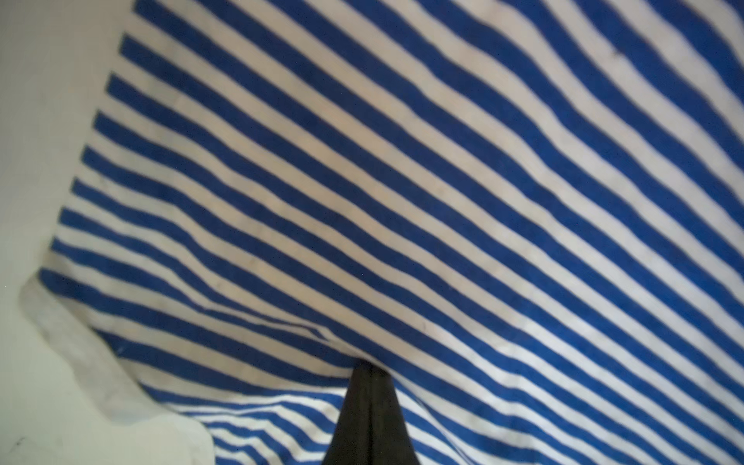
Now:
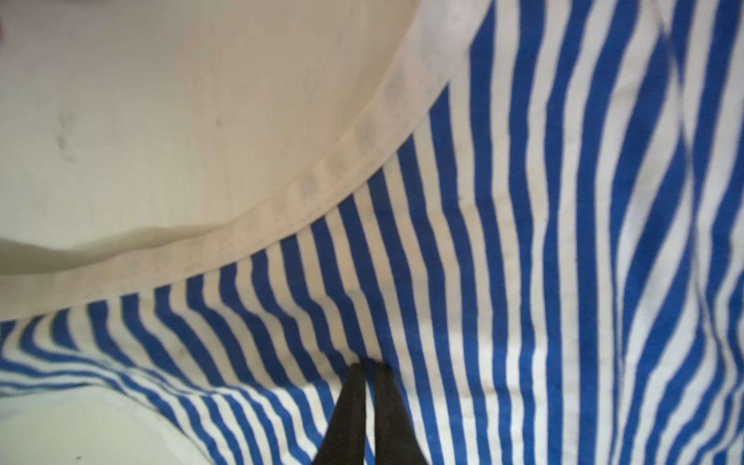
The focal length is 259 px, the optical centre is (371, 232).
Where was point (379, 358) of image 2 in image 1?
moved
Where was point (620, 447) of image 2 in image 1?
out of view
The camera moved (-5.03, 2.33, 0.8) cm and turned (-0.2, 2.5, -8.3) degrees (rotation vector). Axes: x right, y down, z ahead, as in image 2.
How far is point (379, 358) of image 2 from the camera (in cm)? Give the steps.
In image 1: it moved, so can't triangulate
Depth ≈ 9.3 cm
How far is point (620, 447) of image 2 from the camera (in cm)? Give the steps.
In image 1: out of view, so can't triangulate
Depth ≈ 10.2 cm
